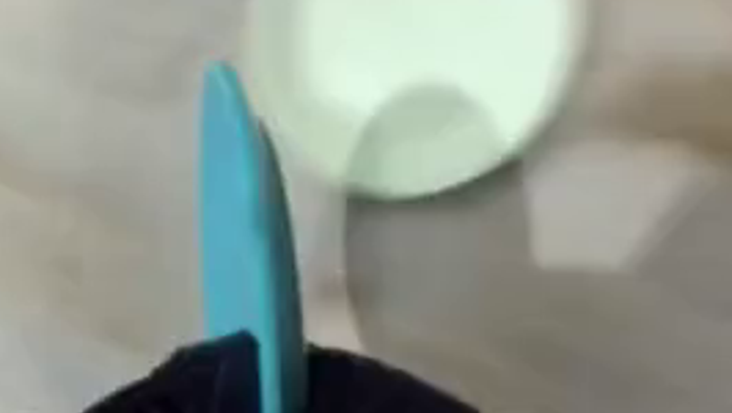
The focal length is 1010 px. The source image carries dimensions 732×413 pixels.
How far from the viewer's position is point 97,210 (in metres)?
0.399

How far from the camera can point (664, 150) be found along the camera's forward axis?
0.354 metres

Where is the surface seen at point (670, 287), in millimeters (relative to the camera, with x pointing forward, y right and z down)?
(355, 103, 28)

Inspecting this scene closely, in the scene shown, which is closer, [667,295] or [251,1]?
[667,295]

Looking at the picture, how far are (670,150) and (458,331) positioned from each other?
9.6 cm

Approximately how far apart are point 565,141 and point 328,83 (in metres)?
0.086

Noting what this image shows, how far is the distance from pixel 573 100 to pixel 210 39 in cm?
13.6

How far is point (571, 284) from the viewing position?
36.2 centimetres

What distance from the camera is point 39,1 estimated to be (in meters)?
0.401

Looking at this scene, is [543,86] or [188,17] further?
[188,17]

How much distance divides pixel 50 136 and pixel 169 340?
9.6 centimetres

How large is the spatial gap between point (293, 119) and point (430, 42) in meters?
0.056

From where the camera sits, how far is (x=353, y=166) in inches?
14.53

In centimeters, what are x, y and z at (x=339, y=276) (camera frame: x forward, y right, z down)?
(37.9, -1.0, 2.7)

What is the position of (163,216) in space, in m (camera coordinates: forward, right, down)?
(0.393, -0.080, 0.004)

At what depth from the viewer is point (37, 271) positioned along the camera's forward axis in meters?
0.406

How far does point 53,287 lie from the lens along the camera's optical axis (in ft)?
1.329

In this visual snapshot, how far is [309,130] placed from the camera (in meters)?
0.372

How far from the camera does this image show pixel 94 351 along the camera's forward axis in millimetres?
402

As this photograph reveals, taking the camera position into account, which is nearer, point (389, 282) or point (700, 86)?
point (700, 86)

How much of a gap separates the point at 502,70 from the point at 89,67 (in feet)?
0.530
